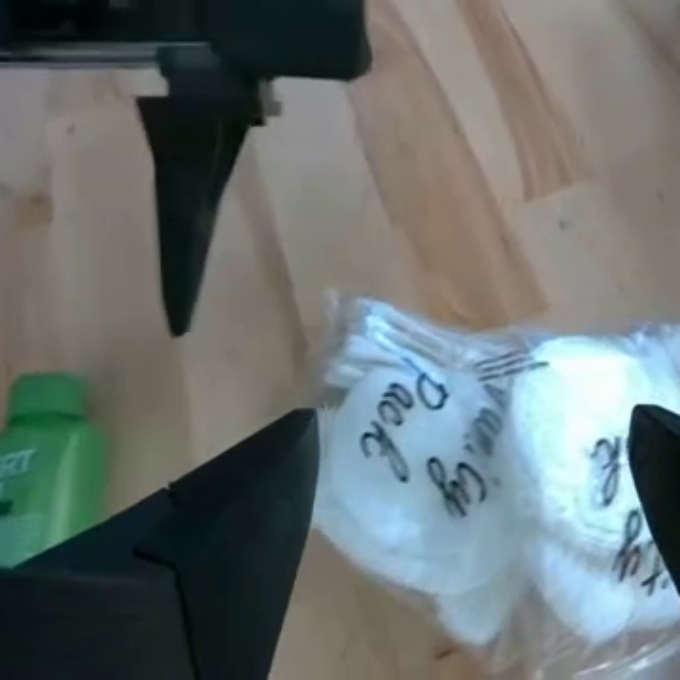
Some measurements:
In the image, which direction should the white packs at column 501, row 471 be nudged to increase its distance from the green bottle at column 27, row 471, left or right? right
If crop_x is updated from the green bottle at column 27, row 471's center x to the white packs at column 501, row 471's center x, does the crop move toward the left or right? right
